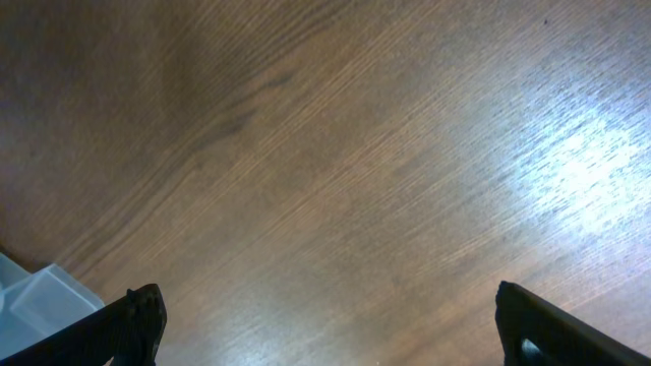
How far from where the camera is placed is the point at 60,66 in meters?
0.24

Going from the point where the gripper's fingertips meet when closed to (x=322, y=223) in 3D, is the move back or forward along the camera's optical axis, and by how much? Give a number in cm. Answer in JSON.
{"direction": "forward", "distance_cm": 16.4}

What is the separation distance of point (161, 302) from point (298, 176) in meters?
0.16

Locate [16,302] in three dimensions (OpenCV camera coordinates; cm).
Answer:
(-29.3, 11.6, 31.4)

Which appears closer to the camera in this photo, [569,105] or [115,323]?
[115,323]

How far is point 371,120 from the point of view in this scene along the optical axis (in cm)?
22.9

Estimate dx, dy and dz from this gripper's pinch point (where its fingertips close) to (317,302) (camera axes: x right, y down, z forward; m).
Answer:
(-0.004, 0.070, 0.190)

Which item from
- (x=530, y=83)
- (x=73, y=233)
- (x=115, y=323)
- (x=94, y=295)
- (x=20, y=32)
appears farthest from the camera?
(x=94, y=295)

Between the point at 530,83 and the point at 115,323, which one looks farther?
the point at 530,83

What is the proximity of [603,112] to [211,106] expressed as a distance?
264 mm

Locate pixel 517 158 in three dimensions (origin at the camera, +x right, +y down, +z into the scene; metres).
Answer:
(0.135, -0.016, 0.227)

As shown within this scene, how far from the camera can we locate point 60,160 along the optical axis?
26.4 cm

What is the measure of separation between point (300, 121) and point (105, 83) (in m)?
0.15

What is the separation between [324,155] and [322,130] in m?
0.02

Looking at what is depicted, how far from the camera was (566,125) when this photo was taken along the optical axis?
0.22 m

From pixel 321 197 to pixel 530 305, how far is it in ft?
0.60

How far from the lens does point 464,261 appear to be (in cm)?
25.8

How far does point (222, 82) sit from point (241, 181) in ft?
0.24

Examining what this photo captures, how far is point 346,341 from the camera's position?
296 mm

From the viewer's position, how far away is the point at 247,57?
22.3cm

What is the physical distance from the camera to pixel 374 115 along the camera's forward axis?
22.8 cm

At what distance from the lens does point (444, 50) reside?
0.21m

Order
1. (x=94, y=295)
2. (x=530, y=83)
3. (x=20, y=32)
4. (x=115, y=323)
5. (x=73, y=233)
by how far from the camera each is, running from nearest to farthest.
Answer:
(x=115, y=323) → (x=530, y=83) → (x=20, y=32) → (x=73, y=233) → (x=94, y=295)

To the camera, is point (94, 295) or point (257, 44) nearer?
point (257, 44)

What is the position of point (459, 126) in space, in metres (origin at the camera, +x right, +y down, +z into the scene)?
(0.093, -0.038, 0.225)

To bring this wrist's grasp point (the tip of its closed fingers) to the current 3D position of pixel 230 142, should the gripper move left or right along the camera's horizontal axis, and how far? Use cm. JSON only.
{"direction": "left", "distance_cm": 6.8}

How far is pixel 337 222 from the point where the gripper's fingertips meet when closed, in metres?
0.16
